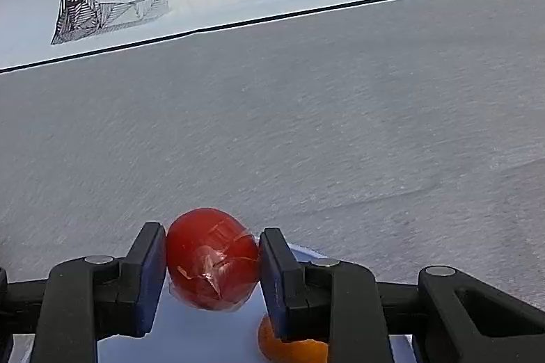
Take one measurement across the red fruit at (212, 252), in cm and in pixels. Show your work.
Physical size ~ 2.9 cm
Opposite edges: (212, 208), (212, 311)
Size in the image = 311 - 208 = 103 px
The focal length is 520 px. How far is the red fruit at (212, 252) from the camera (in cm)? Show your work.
Depth = focal length * physical size / size in the image = 520 * 2.9 / 103 = 14.6 cm
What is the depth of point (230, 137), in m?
0.35
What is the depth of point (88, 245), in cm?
31.2
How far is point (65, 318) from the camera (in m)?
0.07
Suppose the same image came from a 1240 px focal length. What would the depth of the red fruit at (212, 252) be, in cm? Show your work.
Depth = focal length * physical size / size in the image = 1240 * 2.9 / 103 = 34.9 cm
